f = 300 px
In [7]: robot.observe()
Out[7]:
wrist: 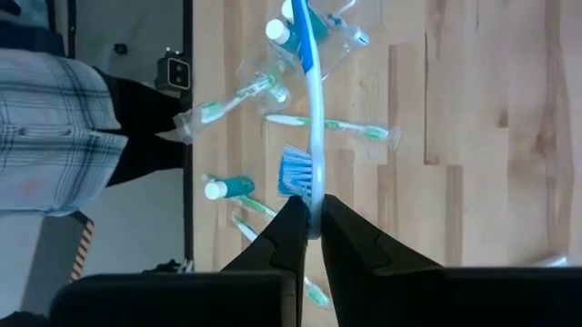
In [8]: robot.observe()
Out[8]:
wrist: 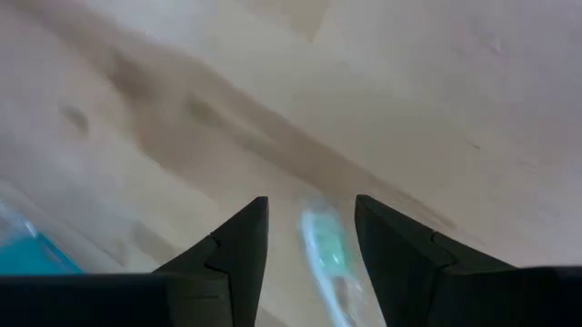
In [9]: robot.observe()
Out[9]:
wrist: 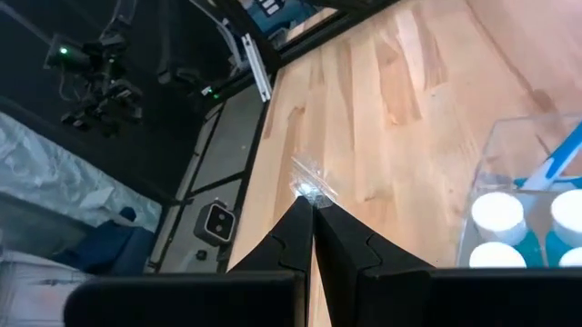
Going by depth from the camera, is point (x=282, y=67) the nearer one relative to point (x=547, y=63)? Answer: no
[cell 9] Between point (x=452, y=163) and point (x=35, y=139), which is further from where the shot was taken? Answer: point (x=35, y=139)
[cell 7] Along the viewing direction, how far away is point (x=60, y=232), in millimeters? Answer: 1996
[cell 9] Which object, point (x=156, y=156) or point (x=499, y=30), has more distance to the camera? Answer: point (x=156, y=156)
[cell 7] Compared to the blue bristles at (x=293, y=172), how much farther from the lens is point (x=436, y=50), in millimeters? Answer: 245
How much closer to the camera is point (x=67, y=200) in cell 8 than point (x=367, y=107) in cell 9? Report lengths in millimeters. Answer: 231
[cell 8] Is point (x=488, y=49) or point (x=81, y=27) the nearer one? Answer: point (x=488, y=49)
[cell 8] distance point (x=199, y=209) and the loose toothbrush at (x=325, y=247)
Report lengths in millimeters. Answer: 68
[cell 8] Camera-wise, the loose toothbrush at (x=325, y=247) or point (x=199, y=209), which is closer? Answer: loose toothbrush at (x=325, y=247)
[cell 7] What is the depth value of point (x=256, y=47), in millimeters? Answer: 457
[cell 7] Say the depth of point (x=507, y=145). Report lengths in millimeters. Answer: 335
